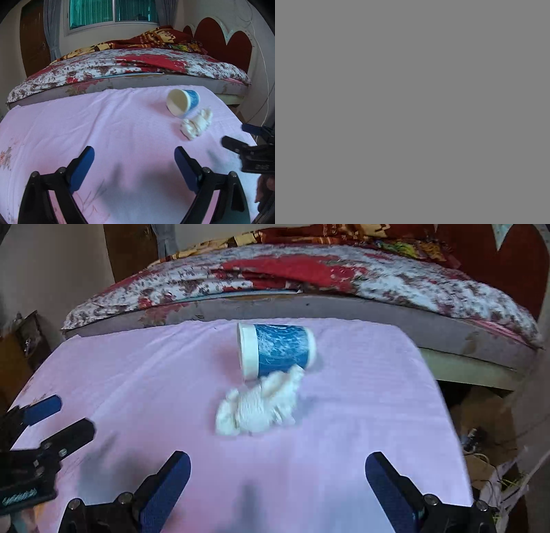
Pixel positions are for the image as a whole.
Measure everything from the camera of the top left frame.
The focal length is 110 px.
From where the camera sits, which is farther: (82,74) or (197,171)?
(82,74)

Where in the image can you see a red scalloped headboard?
(231,42)

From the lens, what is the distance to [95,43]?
1.434 metres

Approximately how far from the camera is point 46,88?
0.376 metres

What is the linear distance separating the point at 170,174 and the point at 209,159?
0.092 m

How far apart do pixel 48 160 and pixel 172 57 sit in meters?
0.671

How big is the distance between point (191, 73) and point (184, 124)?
34.4cm

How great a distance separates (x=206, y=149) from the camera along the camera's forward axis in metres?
0.190

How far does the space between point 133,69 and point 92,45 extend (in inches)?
60.58

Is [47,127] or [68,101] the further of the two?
[68,101]

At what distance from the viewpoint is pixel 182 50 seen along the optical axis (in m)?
1.043

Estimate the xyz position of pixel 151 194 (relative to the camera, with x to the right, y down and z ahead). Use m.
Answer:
(0.023, 0.126, 0.132)

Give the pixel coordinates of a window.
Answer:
(113, 10)

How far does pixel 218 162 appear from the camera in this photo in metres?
0.160

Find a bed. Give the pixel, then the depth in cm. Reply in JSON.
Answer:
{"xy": [129, 67], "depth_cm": 42.8}

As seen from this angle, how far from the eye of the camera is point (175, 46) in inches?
41.57

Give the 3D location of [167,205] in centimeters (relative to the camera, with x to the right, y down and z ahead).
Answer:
(4.8, 13.9, 11.5)

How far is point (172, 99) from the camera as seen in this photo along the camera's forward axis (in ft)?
0.904

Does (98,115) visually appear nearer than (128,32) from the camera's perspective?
Yes

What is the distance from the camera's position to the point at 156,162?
179 millimetres
